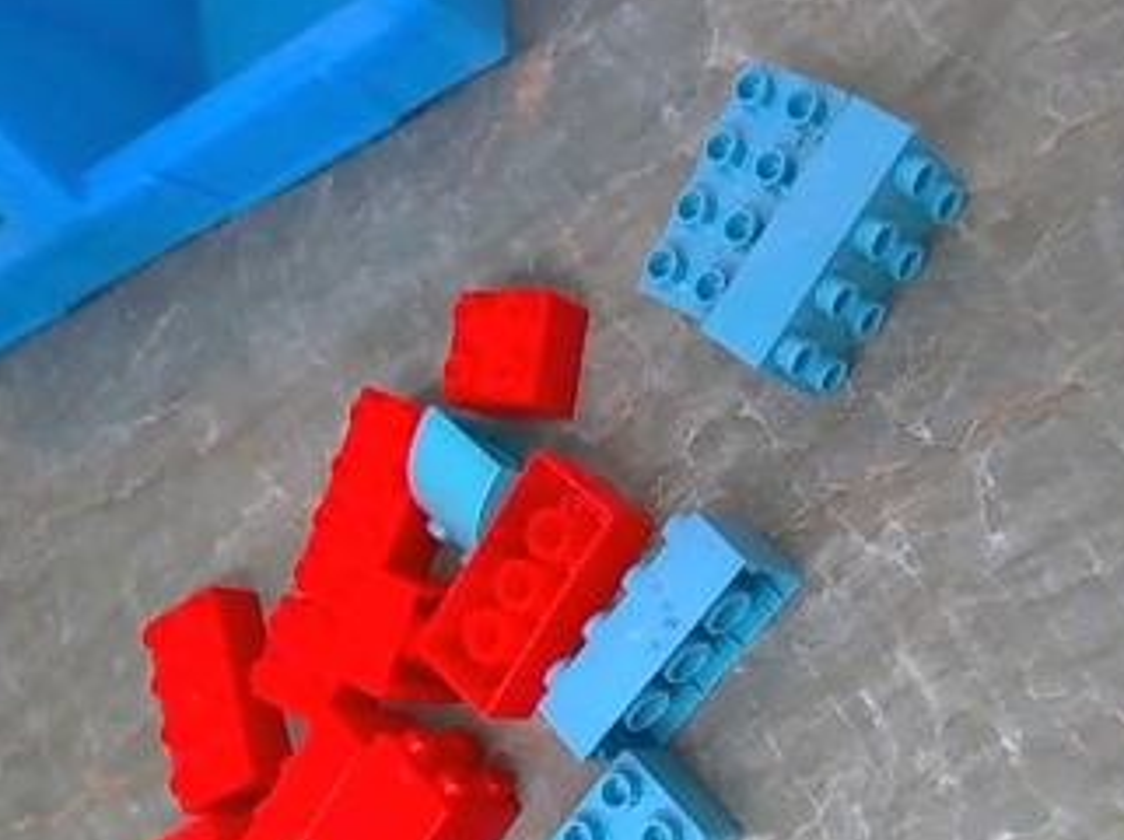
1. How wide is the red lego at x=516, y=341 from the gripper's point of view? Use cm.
3.5cm
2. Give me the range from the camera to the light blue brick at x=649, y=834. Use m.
0.324m
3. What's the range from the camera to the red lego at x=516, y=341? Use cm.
36.6cm
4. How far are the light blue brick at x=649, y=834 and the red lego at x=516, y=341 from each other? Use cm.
13.6cm
